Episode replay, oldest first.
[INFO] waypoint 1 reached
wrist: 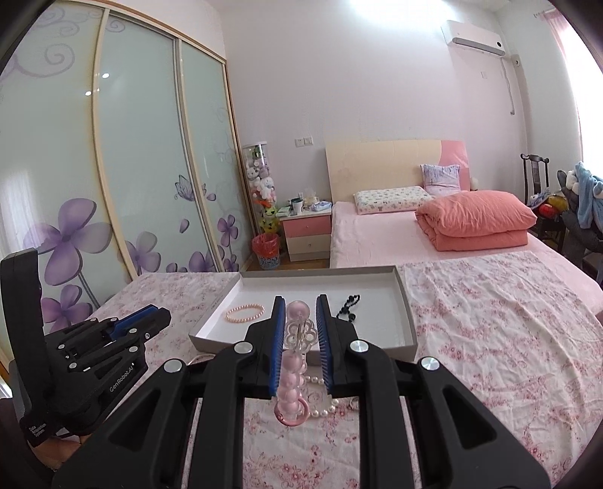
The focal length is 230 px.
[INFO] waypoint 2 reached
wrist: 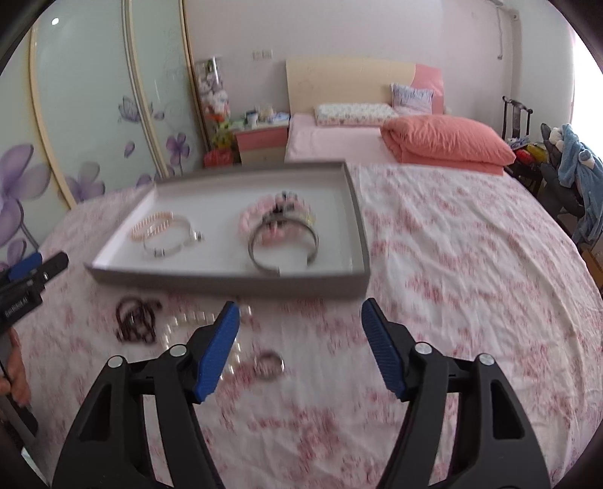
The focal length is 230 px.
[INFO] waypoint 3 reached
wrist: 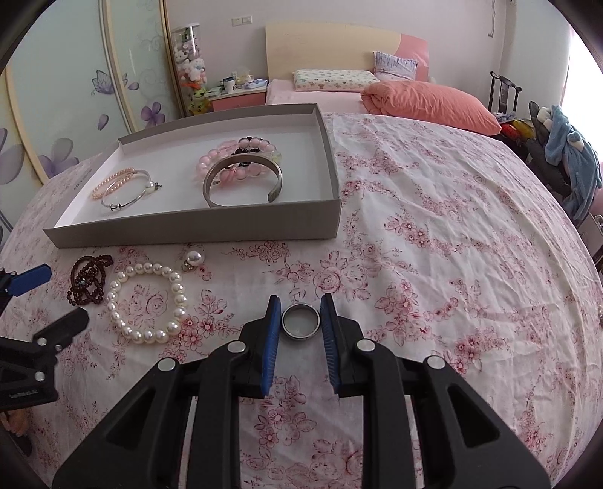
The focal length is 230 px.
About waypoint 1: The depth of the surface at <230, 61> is 1.87 metres.
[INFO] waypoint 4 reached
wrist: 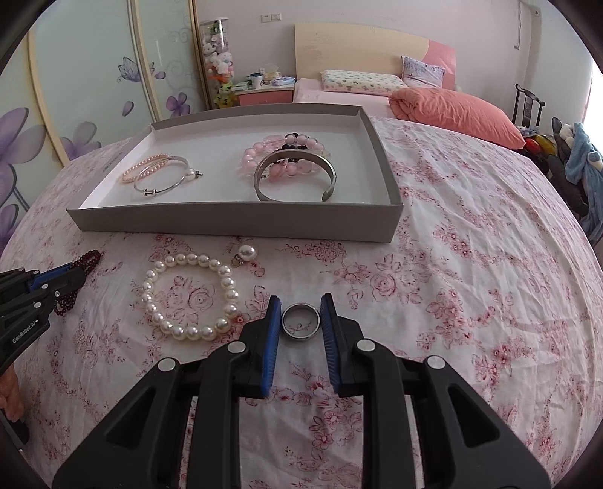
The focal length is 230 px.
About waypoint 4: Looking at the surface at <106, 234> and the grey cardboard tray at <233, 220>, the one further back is the surface at <106, 234>.
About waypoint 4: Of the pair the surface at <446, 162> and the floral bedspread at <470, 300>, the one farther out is the surface at <446, 162>.
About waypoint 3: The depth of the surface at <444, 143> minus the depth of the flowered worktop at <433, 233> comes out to 0.11 metres.
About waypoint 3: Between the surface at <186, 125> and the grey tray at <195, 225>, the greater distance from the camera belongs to the surface at <186, 125>.
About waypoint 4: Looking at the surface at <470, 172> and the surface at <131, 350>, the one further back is the surface at <470, 172>.
